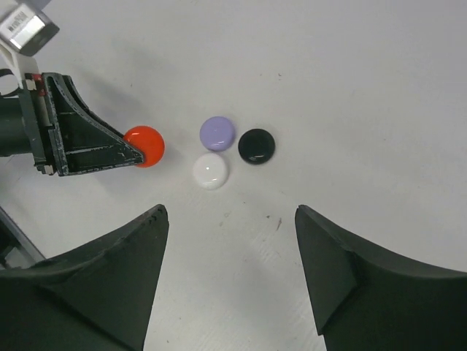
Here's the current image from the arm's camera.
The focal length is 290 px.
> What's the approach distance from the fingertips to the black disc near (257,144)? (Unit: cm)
roughly 18.7cm
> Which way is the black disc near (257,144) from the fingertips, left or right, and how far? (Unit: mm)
right 30mm
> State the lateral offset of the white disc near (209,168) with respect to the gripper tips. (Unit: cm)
left 3.1cm
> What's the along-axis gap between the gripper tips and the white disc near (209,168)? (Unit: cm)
roughly 16.4cm
